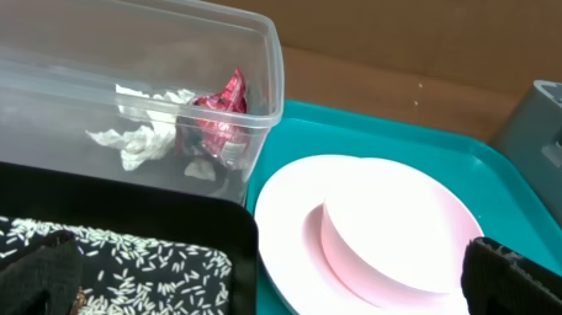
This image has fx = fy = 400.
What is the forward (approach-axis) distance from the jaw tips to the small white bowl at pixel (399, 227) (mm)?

151

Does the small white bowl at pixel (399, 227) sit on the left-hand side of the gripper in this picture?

Nope.

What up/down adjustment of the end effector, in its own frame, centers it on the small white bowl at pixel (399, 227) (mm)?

128 down

